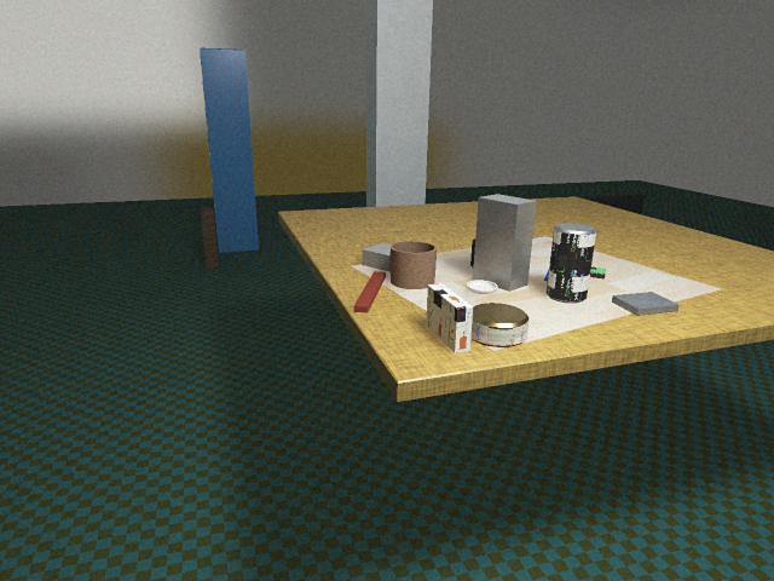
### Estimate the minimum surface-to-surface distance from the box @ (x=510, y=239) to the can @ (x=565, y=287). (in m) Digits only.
0.045

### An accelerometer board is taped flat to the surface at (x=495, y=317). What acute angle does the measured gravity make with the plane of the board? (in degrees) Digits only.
89

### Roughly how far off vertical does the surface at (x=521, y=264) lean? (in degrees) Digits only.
0

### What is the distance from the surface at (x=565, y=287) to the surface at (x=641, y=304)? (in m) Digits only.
0.119

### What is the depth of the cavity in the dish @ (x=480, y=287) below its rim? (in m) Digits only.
0.008

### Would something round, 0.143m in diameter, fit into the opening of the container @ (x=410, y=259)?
No

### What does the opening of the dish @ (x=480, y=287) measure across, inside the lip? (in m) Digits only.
0.049

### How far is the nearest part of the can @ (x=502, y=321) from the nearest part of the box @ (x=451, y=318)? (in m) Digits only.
0.016

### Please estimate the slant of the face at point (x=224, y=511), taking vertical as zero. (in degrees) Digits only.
90

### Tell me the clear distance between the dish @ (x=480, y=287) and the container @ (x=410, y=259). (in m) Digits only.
0.059

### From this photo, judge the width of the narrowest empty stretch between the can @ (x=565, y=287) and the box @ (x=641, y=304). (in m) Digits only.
0.039

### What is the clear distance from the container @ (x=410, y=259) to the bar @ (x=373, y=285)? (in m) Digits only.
0.012

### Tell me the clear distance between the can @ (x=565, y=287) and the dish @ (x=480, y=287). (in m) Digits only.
0.082

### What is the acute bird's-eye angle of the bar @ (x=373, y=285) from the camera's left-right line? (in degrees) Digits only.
81

